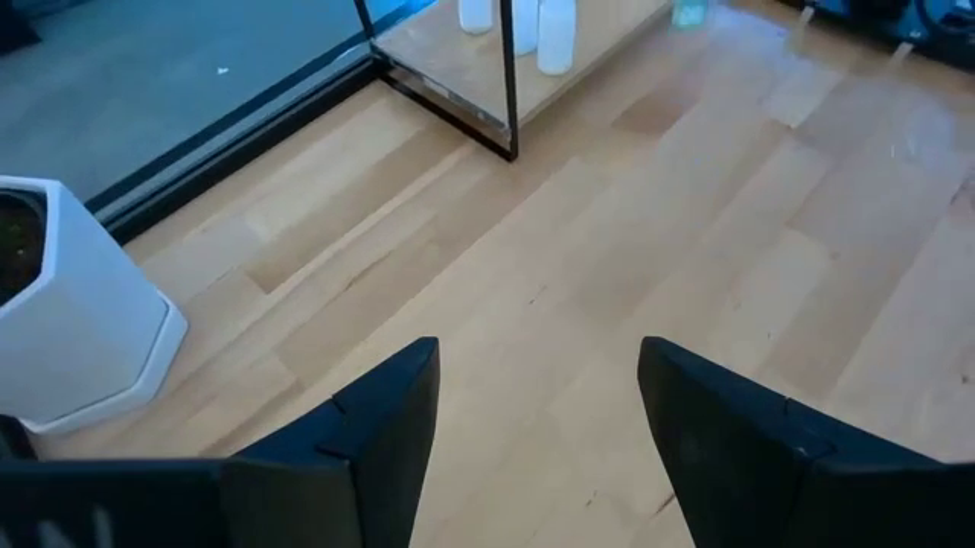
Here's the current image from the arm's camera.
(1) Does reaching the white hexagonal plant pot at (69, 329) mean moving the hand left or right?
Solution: To bring the tool in line with the white hexagonal plant pot at (69, 329), nudge it left.
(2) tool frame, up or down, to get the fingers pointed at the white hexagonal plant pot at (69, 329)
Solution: In the gripper frame, the vertical direction toward the white hexagonal plant pot at (69, 329) is down.
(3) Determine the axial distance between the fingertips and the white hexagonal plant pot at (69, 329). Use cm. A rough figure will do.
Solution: Along the tool axis, the white hexagonal plant pot at (69, 329) sits beyond the tool tip by 17cm.
